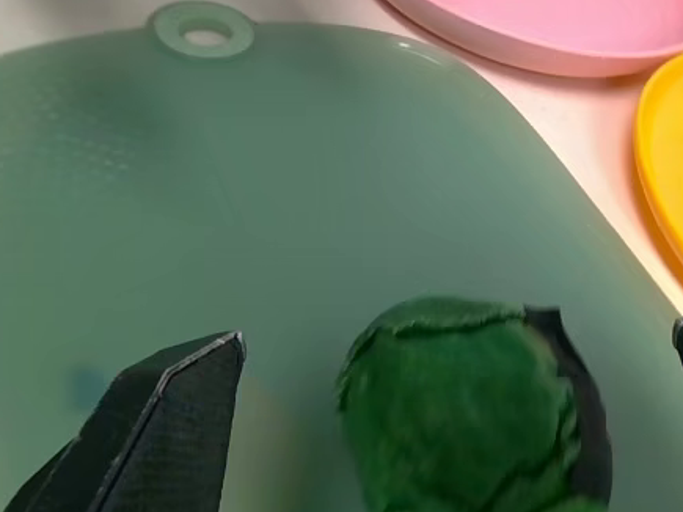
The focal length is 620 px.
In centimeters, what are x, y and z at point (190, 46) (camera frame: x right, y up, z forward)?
(-5.4, 7.6, 23.6)

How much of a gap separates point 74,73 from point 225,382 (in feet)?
0.54

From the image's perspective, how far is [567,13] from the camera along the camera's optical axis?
0.980 ft

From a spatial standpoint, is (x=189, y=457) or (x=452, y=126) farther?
(x=452, y=126)

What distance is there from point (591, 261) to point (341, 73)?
0.12 m

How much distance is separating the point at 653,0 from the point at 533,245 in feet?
0.62

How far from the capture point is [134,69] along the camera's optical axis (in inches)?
8.80

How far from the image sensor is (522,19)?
28.8cm

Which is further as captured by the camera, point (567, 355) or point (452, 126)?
point (452, 126)

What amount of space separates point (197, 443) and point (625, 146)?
0.752 ft

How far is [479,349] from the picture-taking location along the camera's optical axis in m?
0.12

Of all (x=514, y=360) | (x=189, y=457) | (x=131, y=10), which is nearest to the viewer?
(x=189, y=457)

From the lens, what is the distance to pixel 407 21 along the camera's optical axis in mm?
274

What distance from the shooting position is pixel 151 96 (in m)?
0.22

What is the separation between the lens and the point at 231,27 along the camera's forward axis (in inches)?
9.76

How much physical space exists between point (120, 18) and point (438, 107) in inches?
4.82

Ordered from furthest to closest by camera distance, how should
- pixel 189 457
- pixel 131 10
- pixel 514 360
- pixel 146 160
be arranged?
pixel 131 10 → pixel 146 160 → pixel 514 360 → pixel 189 457

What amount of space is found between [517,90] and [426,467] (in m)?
0.20

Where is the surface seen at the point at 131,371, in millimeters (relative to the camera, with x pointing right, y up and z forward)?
(-26, -14, 78)

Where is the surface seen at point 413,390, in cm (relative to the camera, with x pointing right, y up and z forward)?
(1.4, -2.5, 11.5)

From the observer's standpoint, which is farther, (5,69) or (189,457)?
(5,69)

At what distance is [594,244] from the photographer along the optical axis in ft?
0.69

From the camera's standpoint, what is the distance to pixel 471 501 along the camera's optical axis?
4.23 inches
